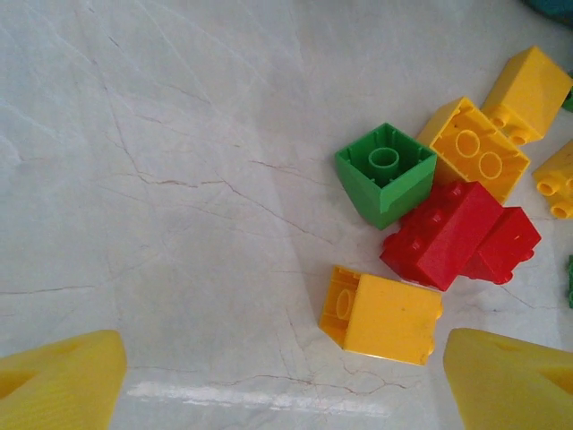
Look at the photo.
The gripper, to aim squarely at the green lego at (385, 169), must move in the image up.
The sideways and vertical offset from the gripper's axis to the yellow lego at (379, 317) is 1.5 inches right and 1.0 inches down.
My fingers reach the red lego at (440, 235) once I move 2.6 inches right, 0.0 inches up and 2.4 inches forward.
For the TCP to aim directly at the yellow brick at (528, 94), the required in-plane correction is 5.0 inches right and 2.0 inches up.
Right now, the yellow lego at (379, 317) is 2.4 inches from the gripper tips.
